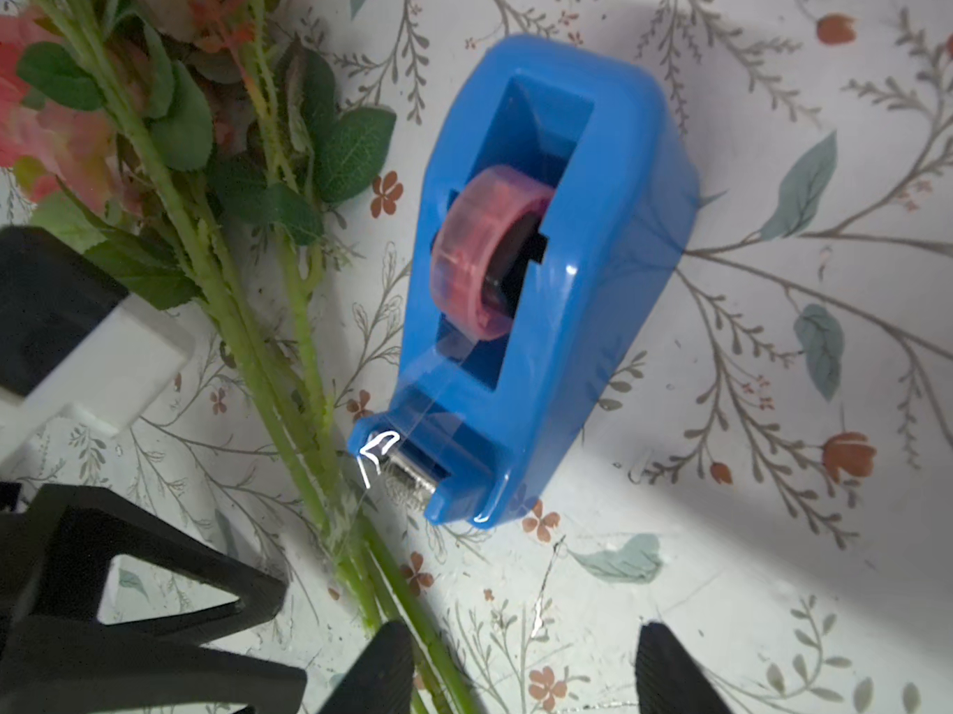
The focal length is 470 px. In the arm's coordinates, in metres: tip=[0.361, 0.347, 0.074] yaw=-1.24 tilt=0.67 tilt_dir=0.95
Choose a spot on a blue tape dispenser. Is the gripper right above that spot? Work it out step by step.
Blue tape dispenser: pixel (583, 258)
Spot straight below the gripper: (602, 573)
Gap right in the picture: about 0.010 m, ignoring height (the point only appears left of the landing spot because of the viewpoint)
Gap up in the picture: about 0.076 m
Picture right, in the arm's axes = (cos(yaw), sin(yaw)) = (cos(-1.24), sin(-1.24)) = (0.325, -0.946)
Picture up, in the arm's axes = (-sin(yaw), cos(yaw)) = (0.946, 0.325)
Move = gap right * picture right + gap up * picture up = 0.010 * (0.325, -0.946) + 0.076 * (0.946, 0.325) = (0.075, 0.015) m
Target = tip + move = (0.361, 0.347) + (0.075, 0.015) = (0.436, 0.362) m
Length of the move = sqrt(0.075^2 + 0.015^2) = 0.076 m
Lined up (within 0.02 m)? 0.076 >= 0.02, so no
